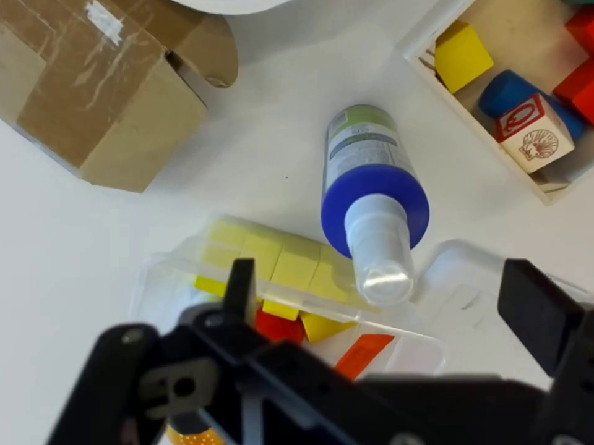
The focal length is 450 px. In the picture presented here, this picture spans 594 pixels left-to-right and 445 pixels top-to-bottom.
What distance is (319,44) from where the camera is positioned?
31.4 centimetres

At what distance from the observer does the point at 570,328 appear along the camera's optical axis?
0.122 meters

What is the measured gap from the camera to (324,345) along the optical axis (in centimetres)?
42.7

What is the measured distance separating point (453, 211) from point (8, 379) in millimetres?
487

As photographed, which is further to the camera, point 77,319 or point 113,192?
point 77,319

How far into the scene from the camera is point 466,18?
29.8 cm

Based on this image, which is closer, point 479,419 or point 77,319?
point 479,419

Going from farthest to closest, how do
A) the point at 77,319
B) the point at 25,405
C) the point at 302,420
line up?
the point at 25,405 > the point at 77,319 > the point at 302,420

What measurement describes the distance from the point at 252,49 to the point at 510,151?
0.184 m

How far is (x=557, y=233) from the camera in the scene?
0.363 meters

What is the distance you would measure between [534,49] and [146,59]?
0.816 feet

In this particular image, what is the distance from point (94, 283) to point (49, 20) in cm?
24.4

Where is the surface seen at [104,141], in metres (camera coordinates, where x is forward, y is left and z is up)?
(0.297, 0.126, 0.053)

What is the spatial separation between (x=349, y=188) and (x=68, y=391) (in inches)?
17.17

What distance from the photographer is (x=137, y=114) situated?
0.286 metres

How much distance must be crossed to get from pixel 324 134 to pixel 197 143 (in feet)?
0.326

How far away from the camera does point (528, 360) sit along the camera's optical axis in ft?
1.379

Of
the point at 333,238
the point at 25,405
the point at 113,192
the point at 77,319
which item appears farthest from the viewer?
the point at 25,405

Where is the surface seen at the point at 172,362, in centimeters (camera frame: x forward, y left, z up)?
(11.0, 3.0, -3.4)

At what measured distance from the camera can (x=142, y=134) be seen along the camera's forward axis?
0.970 ft

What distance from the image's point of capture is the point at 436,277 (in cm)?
38.7

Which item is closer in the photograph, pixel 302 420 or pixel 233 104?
pixel 302 420

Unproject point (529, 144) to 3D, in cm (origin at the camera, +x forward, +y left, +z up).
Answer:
(27.4, -13.9, 4.7)
